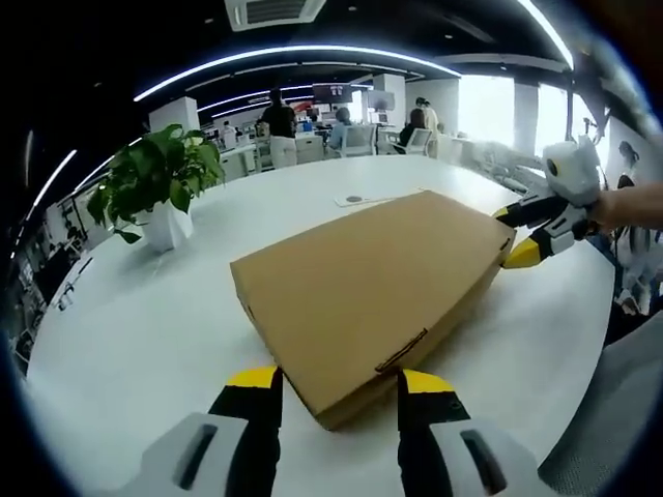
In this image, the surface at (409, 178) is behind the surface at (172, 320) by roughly 16.9 inches.
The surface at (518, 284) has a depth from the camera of 10.4 inches.
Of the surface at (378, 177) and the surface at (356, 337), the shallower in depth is the surface at (356, 337).
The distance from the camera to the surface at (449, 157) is 134.7 inches.
